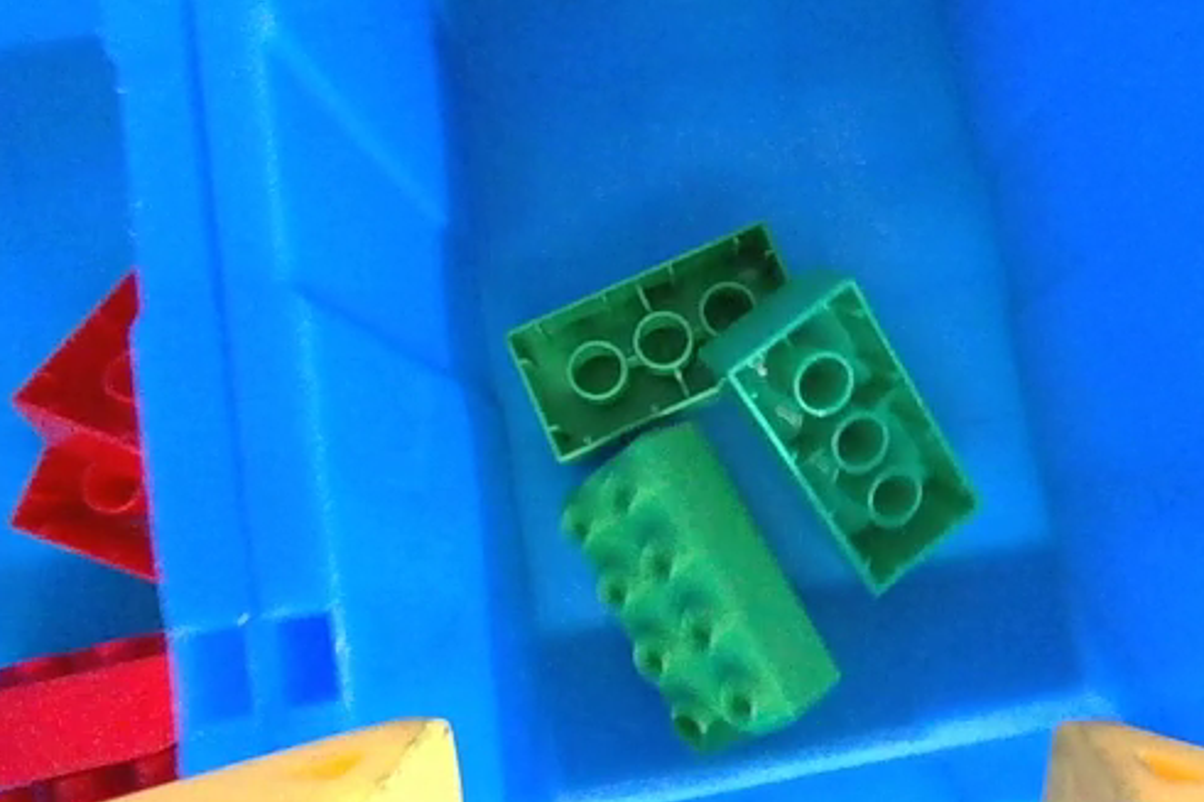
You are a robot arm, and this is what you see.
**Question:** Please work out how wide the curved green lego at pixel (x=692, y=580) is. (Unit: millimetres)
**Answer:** around 34 mm

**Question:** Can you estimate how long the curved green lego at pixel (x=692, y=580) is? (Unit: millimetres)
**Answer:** around 64 mm

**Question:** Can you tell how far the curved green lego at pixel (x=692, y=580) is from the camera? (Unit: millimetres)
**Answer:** around 198 mm

